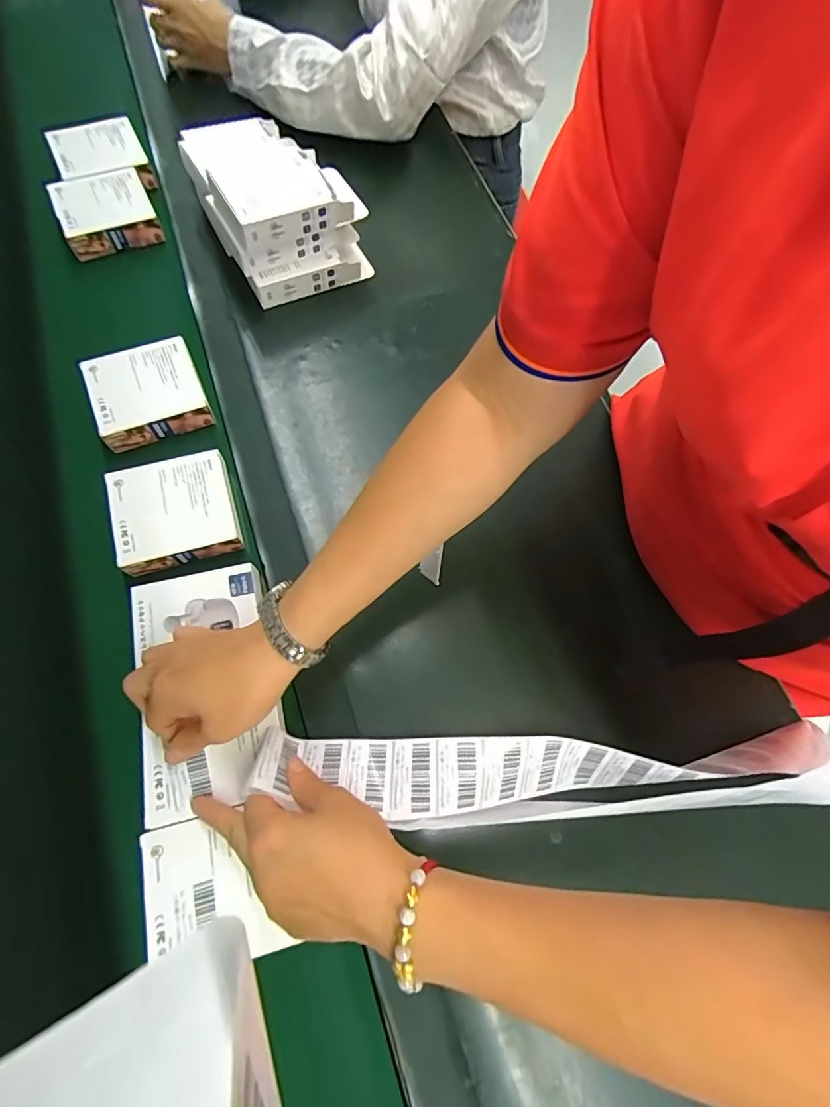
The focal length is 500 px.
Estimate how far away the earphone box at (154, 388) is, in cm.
47.3
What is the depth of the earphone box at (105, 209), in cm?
55.8
